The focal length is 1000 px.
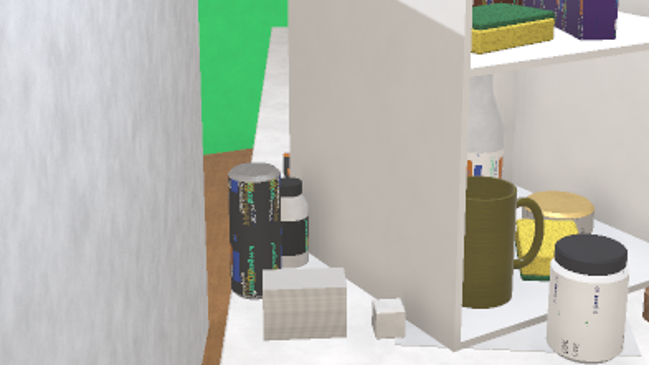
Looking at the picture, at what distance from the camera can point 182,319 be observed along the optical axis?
7.163 ft

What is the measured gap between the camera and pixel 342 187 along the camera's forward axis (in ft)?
3.516

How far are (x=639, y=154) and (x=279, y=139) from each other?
0.618m

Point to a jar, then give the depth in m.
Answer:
[588, 298], 0.895 m

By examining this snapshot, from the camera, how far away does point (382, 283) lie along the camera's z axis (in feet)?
3.396

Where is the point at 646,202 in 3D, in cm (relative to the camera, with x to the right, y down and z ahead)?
(37.3, 2.3, 115.6)

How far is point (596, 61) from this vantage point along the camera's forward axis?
1.181 meters

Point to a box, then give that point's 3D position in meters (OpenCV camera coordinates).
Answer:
(572,4), at (0.249, -0.179, 0.990)

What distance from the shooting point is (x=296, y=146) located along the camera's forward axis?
3.762 ft

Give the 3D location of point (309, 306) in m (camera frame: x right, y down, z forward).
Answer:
(-0.014, 0.116, 0.963)

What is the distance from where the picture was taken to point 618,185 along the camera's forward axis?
118.9cm

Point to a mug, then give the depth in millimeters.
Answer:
[494, 241], 988 millimeters

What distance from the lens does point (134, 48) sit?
5.100ft

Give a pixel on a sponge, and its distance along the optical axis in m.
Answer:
(509,27), 0.929 m

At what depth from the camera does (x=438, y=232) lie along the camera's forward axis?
932mm

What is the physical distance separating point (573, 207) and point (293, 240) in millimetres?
335
